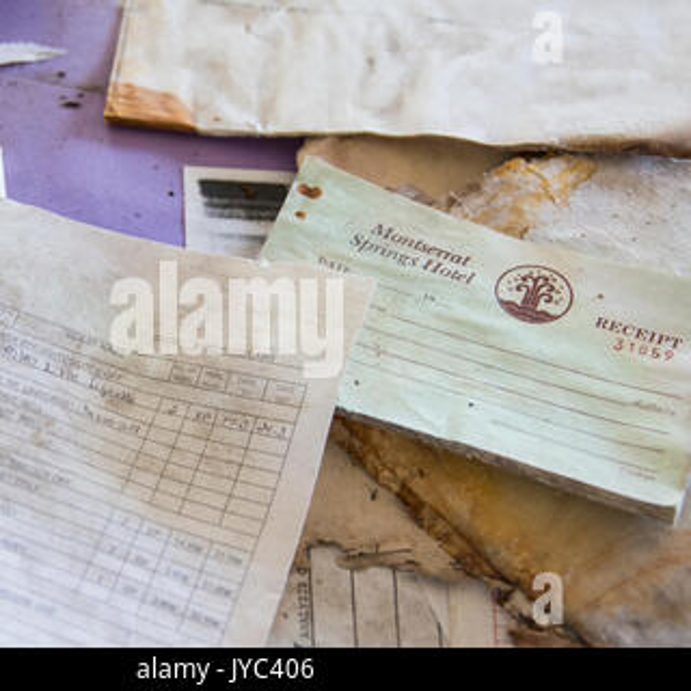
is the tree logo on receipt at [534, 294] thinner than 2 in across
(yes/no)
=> yes
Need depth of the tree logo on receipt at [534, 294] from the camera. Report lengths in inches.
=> In camera coordinates, the tree logo on receipt at [534, 294] has a depth of 16.7 in.
